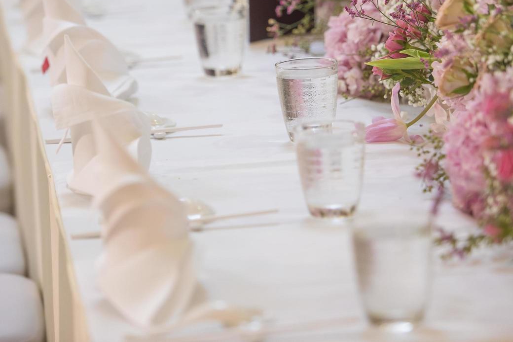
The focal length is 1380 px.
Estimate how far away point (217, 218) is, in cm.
133.7
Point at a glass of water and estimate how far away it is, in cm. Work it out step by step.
Location: (392, 269)
Endpoints: (385, 214), (400, 330)
Apparent span = √((400 - 385)² + (330 - 214)²) = 117 px
True span ≈ 9.4 cm
Distance from the camera = focal length · true span / apparent span = 1380 · 9.4 / 117 = 110.9 cm
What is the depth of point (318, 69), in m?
1.53
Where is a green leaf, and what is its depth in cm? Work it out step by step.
Location: (398, 63)
Endpoints: (366, 63), (423, 64)
Apparent span = √((423 - 366)² + (64 - 63)²) = 57 px
True span ≈ 6.2 cm
Distance from the camera = focal length · true span / apparent span = 1380 · 6.2 / 57 = 150.1 cm
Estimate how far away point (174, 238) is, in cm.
120.5
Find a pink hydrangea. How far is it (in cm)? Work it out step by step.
Location: (482, 143)
Endpoints: (465, 211), (499, 74)
Apparent span = √((499 - 465)² + (211 - 74)²) = 141 px
True span ≈ 12.8 cm
Distance from the camera = focal length · true span / apparent span = 1380 · 12.8 / 141 = 125.3 cm
